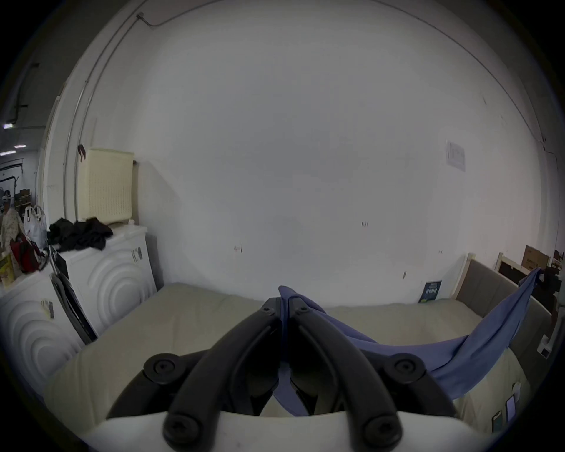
Q: If I'm looking through this camera, how far away is the surface at column 208, row 174?
A. 171 cm
B. 82 cm
A: B
Q: What is the depth value of the surface at column 414, row 266?
A. 79 cm
B. 38 cm
A: A
Q: Of the surface at column 315, row 128 and the surface at column 296, row 282, is the latter farther from the camera?
A. No
B. Yes
A: B
Q: Camera-to-surface at column 212, row 86 range?
A. 144 cm
B. 71 cm
A: B
Q: depth check: the surface at column 415, row 176 beyond the surface at column 224, row 340?
A. Yes
B. No
A: A
Q: Give me the direct distance from the surface at column 224, row 340 to the surface at column 415, row 176.
A. 73 cm
B. 103 cm
A: B
